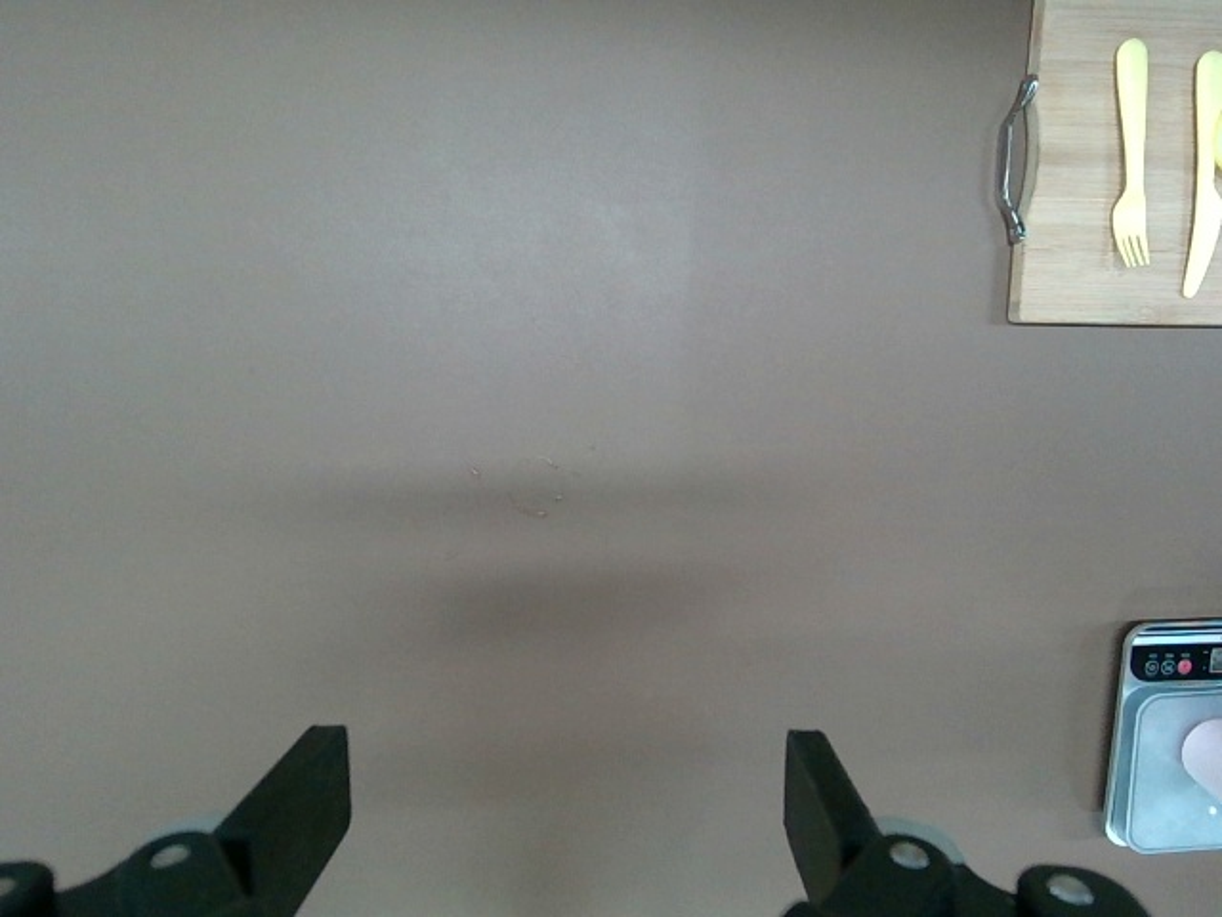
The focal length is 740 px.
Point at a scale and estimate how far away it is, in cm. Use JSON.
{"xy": [1169, 738], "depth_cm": 61.0}
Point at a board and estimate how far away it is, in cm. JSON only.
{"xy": [1070, 230], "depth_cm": 55.7}
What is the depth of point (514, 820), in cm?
60.8
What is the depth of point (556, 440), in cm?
56.0
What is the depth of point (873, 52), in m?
0.532
